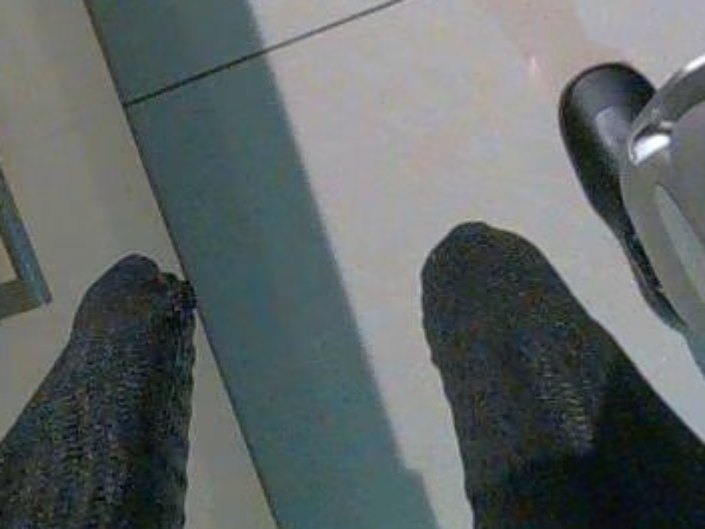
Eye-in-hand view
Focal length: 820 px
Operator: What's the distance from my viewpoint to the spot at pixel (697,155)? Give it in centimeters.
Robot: The spot at pixel (697,155) sits about 26.4 cm away.
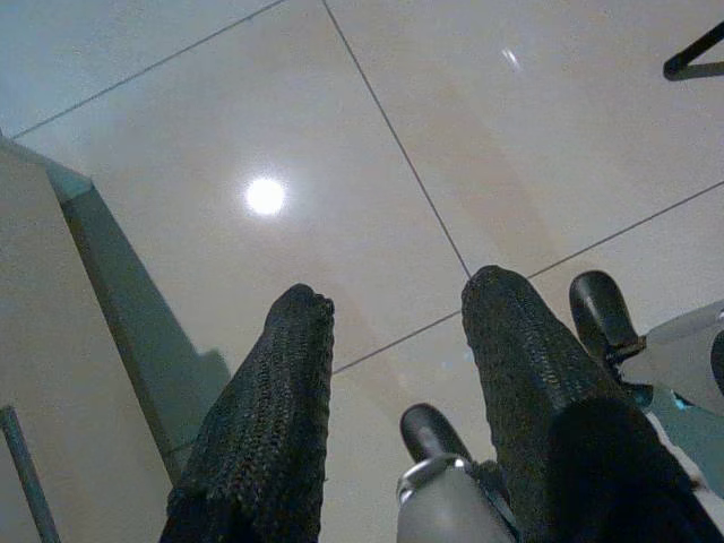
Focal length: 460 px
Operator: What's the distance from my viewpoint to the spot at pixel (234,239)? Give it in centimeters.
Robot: The spot at pixel (234,239) sits about 72.4 cm away.
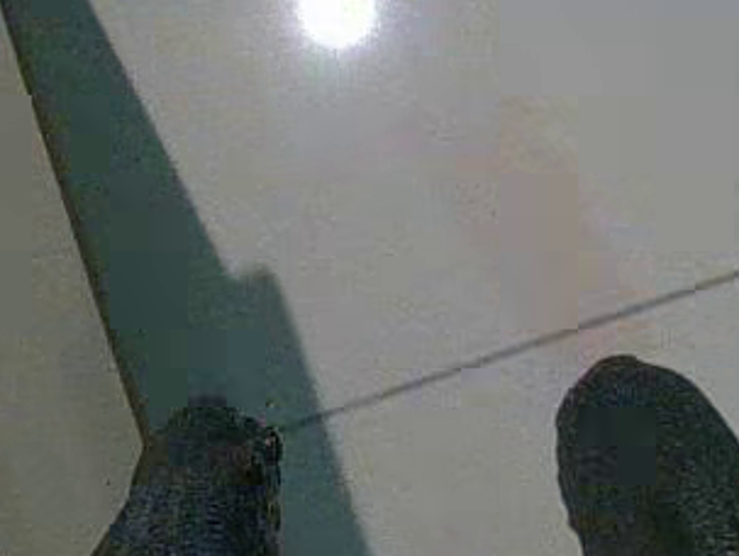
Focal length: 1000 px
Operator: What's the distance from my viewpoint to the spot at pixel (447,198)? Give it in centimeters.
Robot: The spot at pixel (447,198) sits about 68.3 cm away.
